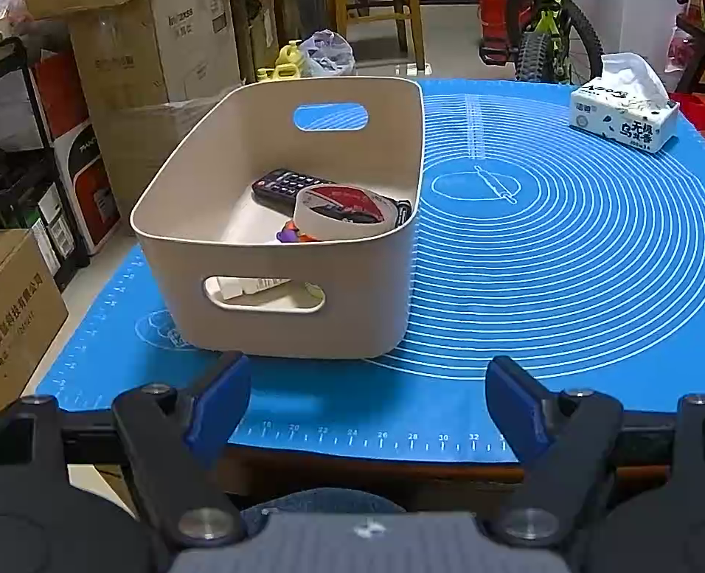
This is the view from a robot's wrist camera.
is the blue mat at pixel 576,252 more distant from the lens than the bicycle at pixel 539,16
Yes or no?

no

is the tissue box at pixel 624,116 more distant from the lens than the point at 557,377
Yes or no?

yes

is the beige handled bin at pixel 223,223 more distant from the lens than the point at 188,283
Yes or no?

yes

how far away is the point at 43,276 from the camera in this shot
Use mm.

1093

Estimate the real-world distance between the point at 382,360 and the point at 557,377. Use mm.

132

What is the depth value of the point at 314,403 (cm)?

38.5

